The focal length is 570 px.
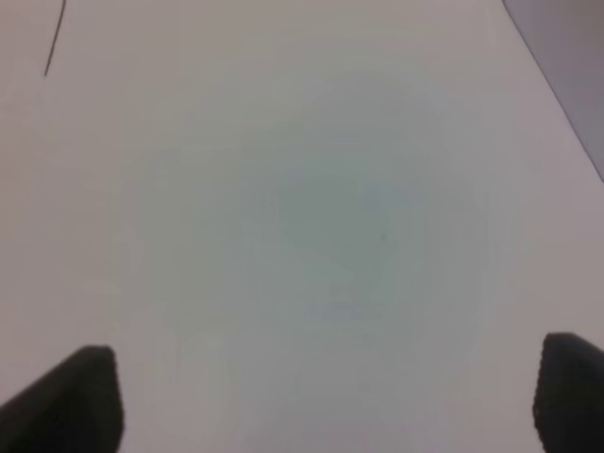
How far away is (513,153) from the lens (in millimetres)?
505

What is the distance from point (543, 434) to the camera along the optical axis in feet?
0.387

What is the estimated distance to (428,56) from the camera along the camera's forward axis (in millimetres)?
588

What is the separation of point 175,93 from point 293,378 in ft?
0.979

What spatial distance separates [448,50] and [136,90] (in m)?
0.315

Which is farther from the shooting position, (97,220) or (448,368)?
(97,220)

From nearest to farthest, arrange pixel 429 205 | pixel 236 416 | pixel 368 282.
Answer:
pixel 236 416 → pixel 368 282 → pixel 429 205

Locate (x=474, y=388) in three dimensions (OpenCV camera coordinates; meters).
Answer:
(0.109, 0.103, 0.370)

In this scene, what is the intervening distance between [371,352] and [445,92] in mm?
289

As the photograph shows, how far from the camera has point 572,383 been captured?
10.5cm

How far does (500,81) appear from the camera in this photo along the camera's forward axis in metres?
0.567

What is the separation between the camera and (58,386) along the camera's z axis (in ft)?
0.321

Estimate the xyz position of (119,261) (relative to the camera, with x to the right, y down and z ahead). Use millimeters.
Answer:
(-133, 25, 418)

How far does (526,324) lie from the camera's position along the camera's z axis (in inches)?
15.76

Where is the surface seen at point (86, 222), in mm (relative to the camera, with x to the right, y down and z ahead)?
(-165, -4, 438)

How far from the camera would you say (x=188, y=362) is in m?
0.372

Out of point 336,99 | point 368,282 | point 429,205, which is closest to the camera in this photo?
point 368,282

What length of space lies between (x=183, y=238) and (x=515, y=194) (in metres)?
0.270

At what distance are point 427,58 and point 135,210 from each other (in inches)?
13.03

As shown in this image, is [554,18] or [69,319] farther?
[554,18]

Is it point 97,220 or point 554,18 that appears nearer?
point 97,220

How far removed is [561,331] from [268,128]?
11.24 inches

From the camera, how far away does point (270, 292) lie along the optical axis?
407 mm
